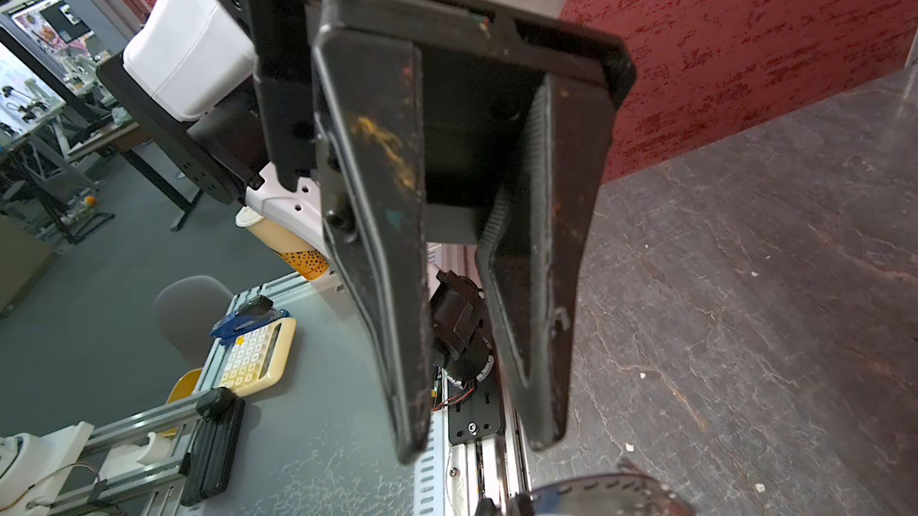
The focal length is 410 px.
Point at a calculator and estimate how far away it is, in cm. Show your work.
Location: (260, 349)
Edge pixels: (243, 396), (268, 323)
Apparent span = √((268 − 243)² + (396 − 323)²) = 77 px
Actual span ≈ 12.4 cm
Depth = focal length × actual span / apparent span = 410 × 12.4 / 77 = 66.0 cm
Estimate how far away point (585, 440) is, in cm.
44.8
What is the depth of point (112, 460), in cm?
68.9
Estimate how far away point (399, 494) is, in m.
0.486
